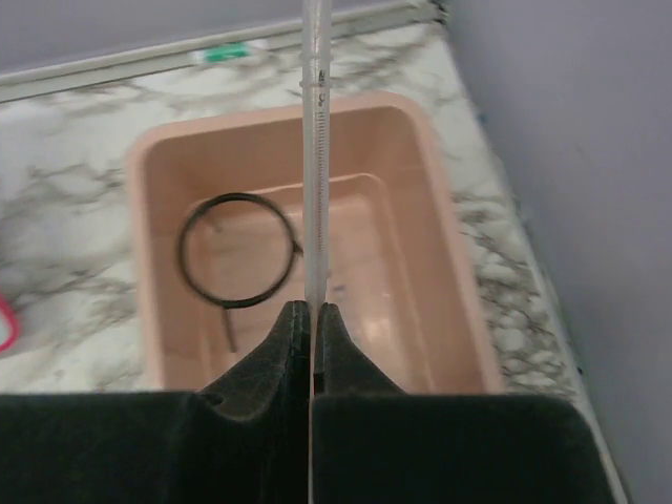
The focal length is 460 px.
Q: I'd like to know the distance between the surface at (x=160, y=210) and the surface at (x=553, y=372). In cm, please.
A: 37.9
Q: How far are the surface at (x=392, y=360) and the surface at (x=395, y=478) from each other? In cm, please.
A: 40.2
Q: Which has the lower depth value, the surface at (x=392, y=360) or the surface at (x=106, y=470)?
A: surface at (x=106, y=470)
Q: What's the range from the camera to the surface at (x=40, y=229)? In cm, please.
A: 43.2
